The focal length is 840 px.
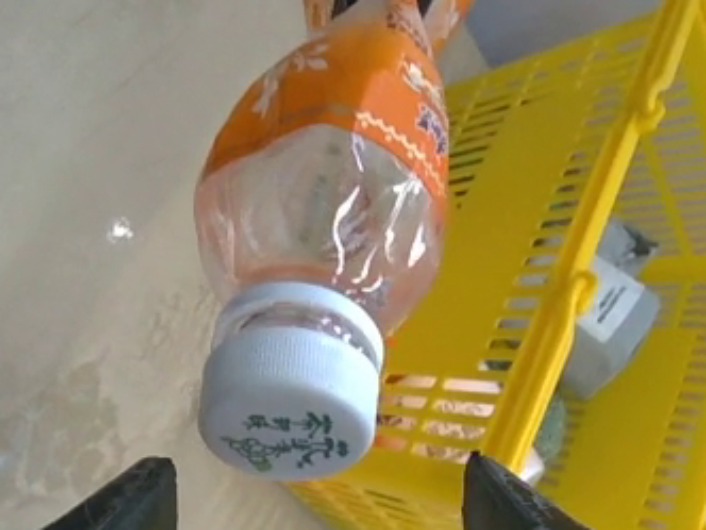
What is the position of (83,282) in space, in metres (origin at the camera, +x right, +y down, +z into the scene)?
(-0.164, 0.011, 0.507)

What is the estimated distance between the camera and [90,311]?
508mm

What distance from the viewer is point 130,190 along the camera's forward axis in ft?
1.755

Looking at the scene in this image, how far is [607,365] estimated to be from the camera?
67.1 cm

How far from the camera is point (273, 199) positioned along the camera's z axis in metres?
0.159

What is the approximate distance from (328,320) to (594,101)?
0.508 m

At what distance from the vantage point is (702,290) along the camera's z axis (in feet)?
2.636

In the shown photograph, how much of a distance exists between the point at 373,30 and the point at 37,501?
402 mm

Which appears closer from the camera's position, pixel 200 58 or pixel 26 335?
pixel 26 335

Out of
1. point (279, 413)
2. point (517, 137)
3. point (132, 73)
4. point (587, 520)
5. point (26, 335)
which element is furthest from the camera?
point (587, 520)

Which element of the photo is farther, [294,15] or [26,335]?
[294,15]

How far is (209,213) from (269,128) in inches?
0.83

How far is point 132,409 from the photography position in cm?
52.7

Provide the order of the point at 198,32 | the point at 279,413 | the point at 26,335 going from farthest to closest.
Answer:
the point at 198,32 > the point at 26,335 > the point at 279,413

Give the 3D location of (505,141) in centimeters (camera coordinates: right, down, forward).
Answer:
(11.3, -9.0, 64.4)

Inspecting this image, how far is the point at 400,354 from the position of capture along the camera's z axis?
54.5 cm

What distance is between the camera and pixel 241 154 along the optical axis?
169mm

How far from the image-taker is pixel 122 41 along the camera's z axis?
0.537m

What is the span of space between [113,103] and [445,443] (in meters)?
0.290

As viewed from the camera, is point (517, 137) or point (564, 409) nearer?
point (517, 137)

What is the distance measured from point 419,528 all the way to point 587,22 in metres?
0.527

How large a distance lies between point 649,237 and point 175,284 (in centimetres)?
47.6

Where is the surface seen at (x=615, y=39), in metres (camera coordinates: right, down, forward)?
(0.193, -0.164, 0.646)
